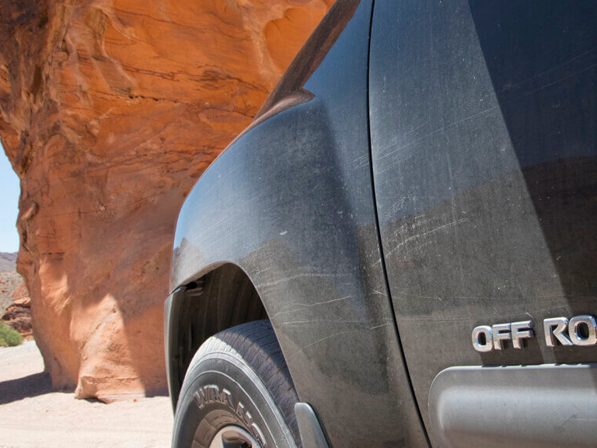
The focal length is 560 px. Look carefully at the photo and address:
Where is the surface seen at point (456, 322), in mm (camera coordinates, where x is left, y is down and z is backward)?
(-273, 170, -959)

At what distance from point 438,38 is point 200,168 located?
727 centimetres

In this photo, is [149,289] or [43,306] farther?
[43,306]

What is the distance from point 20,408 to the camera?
299 inches

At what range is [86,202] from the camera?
9087 millimetres

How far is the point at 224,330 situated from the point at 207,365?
9.7 inches

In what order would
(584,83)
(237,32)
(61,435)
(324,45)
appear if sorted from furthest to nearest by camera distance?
(237,32), (61,435), (324,45), (584,83)

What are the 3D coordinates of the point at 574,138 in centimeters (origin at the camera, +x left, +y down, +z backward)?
(-41, -13, -82)

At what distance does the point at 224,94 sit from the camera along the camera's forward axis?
26.3ft

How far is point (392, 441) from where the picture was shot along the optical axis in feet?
3.60

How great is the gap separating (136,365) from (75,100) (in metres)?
3.98

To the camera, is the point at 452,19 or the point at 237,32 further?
the point at 237,32

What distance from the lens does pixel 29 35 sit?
9.29 meters

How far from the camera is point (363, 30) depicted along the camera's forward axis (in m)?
1.27

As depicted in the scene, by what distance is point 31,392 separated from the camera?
29.6ft

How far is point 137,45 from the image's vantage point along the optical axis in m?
7.76

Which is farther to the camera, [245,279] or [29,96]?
[29,96]

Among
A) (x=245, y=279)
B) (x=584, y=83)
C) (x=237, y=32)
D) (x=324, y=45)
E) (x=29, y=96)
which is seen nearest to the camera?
(x=584, y=83)

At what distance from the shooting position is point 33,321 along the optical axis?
35.7 ft

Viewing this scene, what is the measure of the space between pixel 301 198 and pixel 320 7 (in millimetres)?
5407

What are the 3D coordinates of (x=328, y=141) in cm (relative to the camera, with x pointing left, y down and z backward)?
(-7, -18, -126)

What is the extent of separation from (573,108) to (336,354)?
0.66 meters

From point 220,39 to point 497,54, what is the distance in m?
7.12
